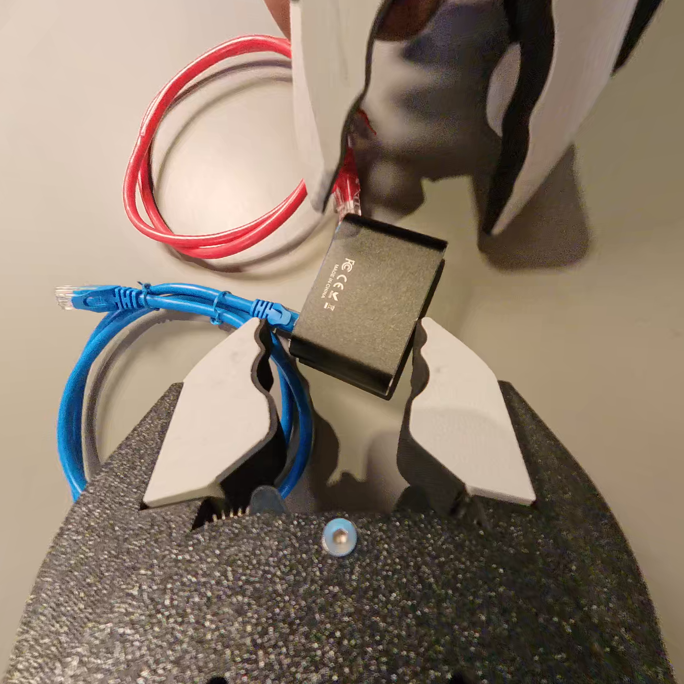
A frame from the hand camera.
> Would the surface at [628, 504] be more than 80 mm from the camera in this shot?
yep
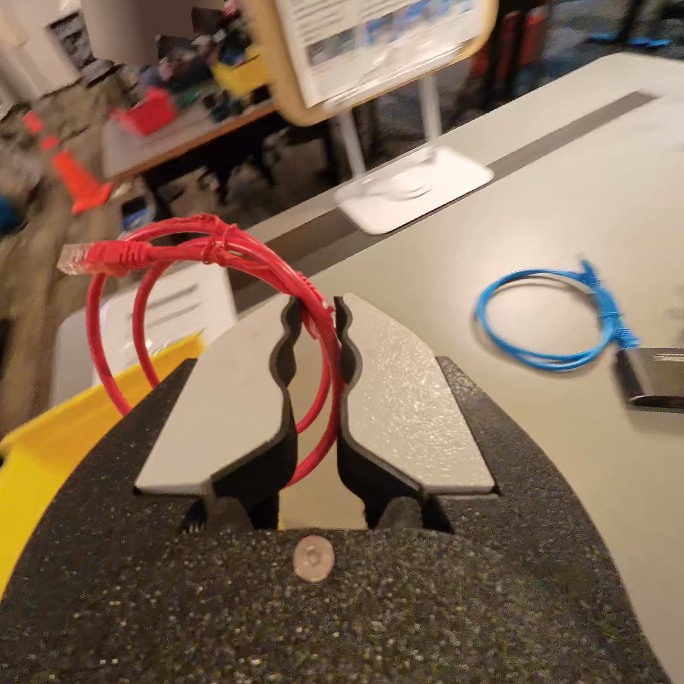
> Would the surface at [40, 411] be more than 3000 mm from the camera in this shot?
nope
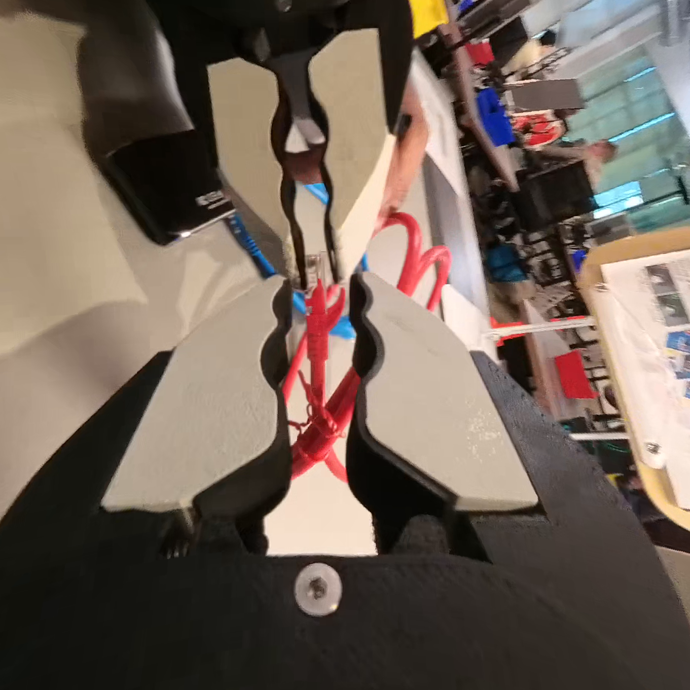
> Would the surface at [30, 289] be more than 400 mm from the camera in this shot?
nope
